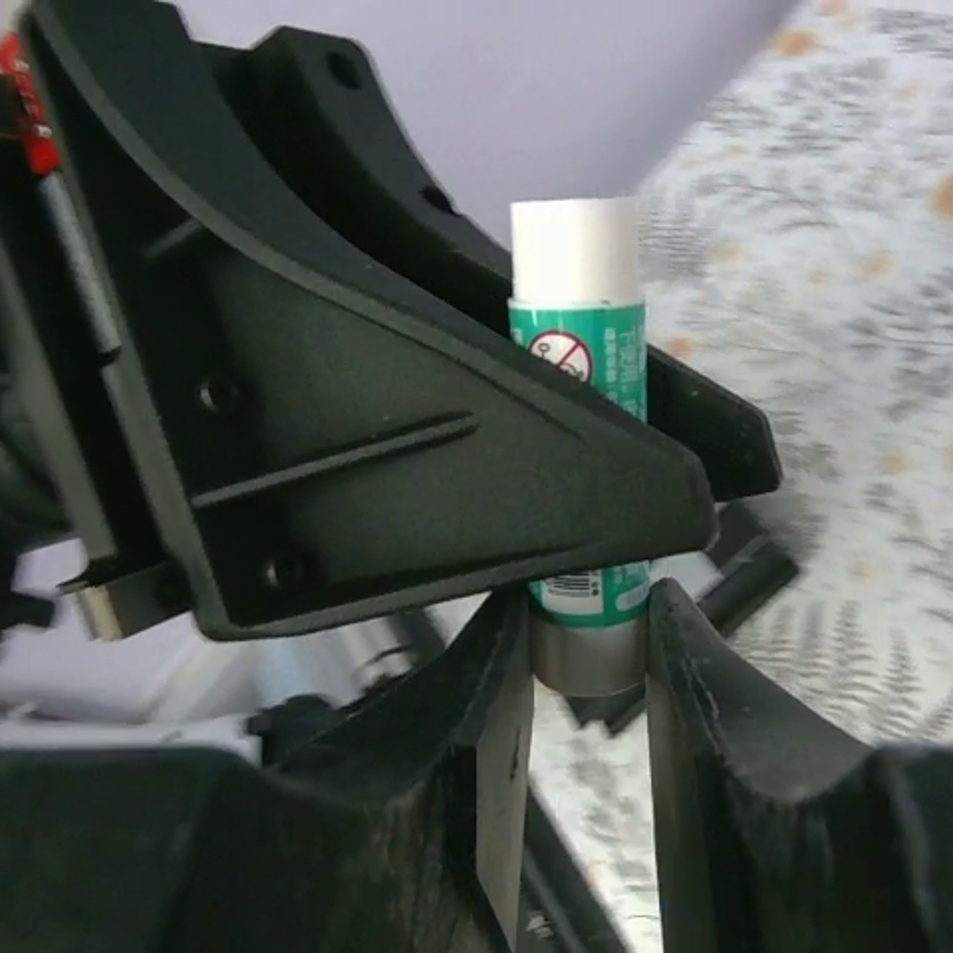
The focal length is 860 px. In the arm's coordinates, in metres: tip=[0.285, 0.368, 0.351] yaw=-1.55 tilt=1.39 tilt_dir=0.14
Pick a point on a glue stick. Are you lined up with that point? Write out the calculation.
Glue stick: pixel (578, 306)
Where the gripper would land if it went straight down: (591, 591)
Offset right in the picture ≈ 0.025 m
Offset up in the picture ≈ 0.022 m
Picture right, in the arm's axes = (cos(yaw), sin(yaw)) = (cos(-1.55), sin(-1.55)) = (0.021, -1.000)
Picture up, in the arm's axes = (-sin(yaw), cos(yaw)) = (1.000, 0.021)
Move = offset right × picture right + offset up × picture up = 0.025 × (0.021, -1.000) + 0.022 × (1.000, 0.021) = (0.023, -0.025) m
Target = tip + move = (0.285, 0.368) + (0.023, -0.025) = (0.308, 0.343) m
Length of the move = √(0.023² + (-0.025)²) = 0.034 m
Lined up (within 0.02 m)? 0.034 ≥ 0.02, so no
